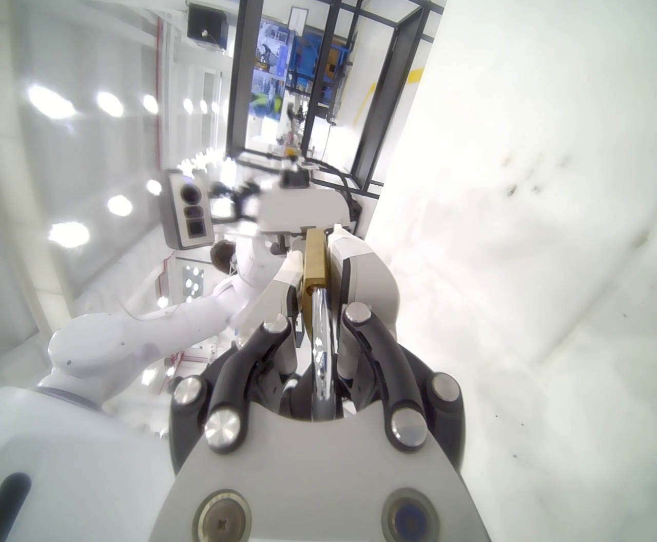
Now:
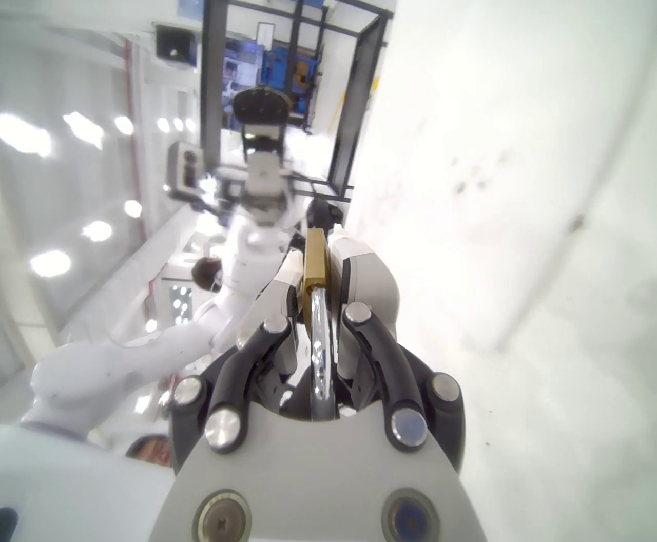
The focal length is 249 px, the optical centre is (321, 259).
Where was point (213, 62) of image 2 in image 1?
[246, 47]
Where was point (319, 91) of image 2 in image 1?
[347, 81]
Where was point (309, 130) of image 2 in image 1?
[333, 120]
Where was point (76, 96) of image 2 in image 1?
[105, 72]
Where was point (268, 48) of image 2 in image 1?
[299, 34]
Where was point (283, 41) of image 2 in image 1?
[315, 27]
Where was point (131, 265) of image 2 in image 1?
[147, 242]
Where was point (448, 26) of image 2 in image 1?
[508, 22]
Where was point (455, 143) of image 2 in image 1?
[508, 144]
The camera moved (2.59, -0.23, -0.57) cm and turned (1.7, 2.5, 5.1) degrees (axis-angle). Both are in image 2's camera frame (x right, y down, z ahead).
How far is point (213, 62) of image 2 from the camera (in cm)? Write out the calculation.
In image 1: (246, 47)
Lens distortion: too large to triangulate
Estimated depth ≈ 96.8 cm
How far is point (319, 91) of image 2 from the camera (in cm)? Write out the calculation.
In image 1: (347, 81)
Lens distortion: small
With the camera's turn undone = (347, 81) rotated by (-1.7, -2.5, -5.1) degrees = (320, 91)
Shift in x = 320 - 319 = 1 px, too small to triangulate
Estimated depth ≈ 428.9 cm
